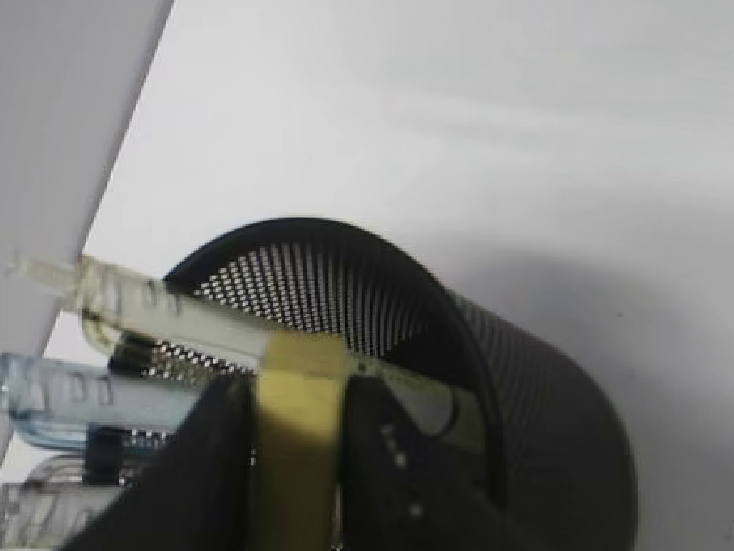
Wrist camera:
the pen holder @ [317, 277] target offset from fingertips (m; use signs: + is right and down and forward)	(+0.00, -0.01, +0.04)
